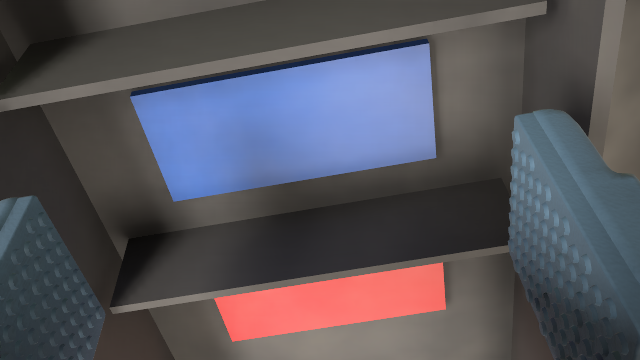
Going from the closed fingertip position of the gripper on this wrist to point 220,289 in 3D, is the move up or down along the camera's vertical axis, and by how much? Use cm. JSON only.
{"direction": "down", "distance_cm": 2.4}

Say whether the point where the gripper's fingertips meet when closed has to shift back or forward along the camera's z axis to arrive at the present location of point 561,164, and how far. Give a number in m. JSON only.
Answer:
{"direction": "back", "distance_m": 0.028}

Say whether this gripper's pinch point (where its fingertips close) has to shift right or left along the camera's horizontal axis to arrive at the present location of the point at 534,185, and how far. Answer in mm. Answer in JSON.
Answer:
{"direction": "right", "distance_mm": 45}

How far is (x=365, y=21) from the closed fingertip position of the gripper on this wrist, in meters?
0.051

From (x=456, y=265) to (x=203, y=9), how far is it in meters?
0.132

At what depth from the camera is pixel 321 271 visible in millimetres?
186

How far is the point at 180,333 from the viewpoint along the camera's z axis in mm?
246

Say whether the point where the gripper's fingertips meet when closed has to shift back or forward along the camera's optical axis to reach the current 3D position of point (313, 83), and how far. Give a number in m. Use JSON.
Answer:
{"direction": "forward", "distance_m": 0.044}

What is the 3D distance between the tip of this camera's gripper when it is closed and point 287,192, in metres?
0.074

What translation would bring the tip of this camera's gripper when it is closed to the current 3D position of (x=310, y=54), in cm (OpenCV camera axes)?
(0.5, -3.8, 0.9)

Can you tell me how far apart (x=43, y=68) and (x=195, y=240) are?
0.077 meters

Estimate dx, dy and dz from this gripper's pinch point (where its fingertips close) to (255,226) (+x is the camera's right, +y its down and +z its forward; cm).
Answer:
(-1.5, 0.6, 7.6)

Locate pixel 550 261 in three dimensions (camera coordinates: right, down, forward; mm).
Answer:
(41, 14, 108)

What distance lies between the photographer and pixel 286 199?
0.206 metres

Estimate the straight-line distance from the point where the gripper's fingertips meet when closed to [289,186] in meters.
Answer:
0.072

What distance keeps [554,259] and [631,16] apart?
106mm

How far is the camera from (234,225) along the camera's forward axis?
0.209 meters

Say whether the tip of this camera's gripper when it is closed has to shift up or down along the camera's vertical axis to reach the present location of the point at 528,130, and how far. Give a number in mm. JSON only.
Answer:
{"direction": "up", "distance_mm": 19}

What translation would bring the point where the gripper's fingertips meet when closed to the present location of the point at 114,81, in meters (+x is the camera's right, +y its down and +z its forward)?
(-0.041, -0.032, 0.010)

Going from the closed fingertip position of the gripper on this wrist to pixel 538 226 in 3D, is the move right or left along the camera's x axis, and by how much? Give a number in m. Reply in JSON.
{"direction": "right", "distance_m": 0.047}
